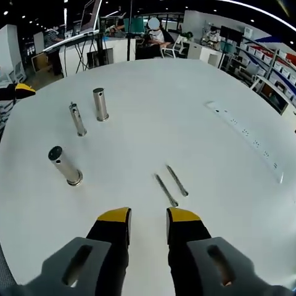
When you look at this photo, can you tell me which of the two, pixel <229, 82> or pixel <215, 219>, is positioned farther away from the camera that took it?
pixel <229, 82>
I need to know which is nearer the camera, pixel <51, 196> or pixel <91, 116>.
pixel <51, 196>
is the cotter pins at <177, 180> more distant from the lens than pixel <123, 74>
no
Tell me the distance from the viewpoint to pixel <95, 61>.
1965mm
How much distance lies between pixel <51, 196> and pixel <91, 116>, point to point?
175mm
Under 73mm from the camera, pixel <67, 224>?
no
